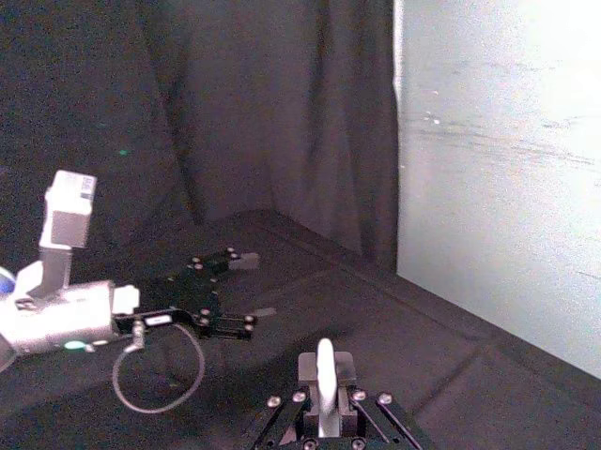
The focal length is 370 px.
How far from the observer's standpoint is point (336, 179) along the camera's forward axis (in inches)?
35.83

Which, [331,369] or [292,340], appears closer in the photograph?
[331,369]

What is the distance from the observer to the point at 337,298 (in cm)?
54.8

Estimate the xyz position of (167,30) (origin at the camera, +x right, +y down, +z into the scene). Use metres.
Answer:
(-0.242, -0.357, 0.670)

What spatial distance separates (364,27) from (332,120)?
0.200 metres

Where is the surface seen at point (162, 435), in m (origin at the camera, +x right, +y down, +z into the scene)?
(-0.138, 0.212, 0.370)

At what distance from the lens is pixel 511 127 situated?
66.6 cm

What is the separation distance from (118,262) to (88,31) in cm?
41.5

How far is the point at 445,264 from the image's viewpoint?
885mm

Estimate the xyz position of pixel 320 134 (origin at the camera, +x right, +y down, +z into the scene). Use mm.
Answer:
(48, -211, 858)

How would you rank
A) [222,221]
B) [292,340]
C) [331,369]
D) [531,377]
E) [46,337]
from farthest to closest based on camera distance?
[222,221]
[292,340]
[531,377]
[46,337]
[331,369]

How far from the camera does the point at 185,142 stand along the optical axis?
0.766 m

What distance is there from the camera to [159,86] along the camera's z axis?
699mm

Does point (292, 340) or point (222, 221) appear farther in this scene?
point (222, 221)

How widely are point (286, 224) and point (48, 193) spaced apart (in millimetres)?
566

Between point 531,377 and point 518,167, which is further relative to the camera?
point 518,167

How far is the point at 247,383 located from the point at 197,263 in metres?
0.149

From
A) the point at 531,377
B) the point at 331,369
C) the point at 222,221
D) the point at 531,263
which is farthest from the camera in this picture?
the point at 222,221

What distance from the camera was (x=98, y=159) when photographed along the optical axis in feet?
2.276

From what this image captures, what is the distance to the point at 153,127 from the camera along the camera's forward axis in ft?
2.367

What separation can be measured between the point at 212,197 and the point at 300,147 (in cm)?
23.2

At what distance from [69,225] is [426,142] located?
744mm

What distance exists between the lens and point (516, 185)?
0.690 meters
